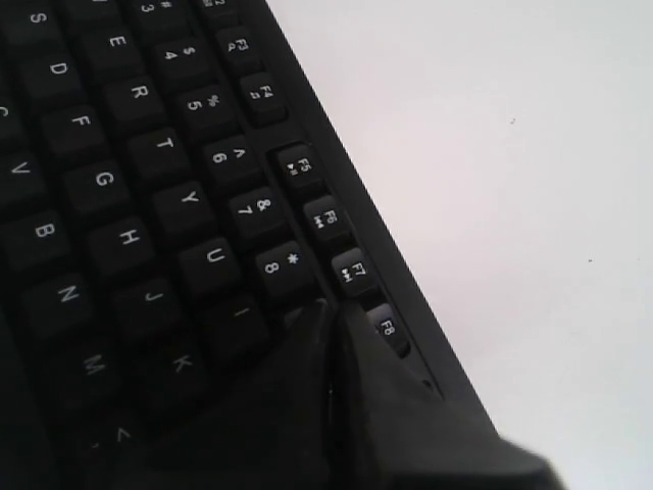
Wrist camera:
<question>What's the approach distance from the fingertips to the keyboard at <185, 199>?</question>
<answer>4.1 cm ahead.</answer>
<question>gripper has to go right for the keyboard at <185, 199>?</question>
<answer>No.</answer>
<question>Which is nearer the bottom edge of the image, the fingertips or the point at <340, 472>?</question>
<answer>The point at <340, 472> is closer to the bottom edge than the fingertips.</answer>
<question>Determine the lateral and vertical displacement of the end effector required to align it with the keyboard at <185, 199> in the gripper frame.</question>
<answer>It's 4.2 cm left and 2.9 cm up.</answer>
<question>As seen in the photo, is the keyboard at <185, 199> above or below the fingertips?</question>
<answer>In the photo, the keyboard at <185, 199> is above the fingertips.</answer>
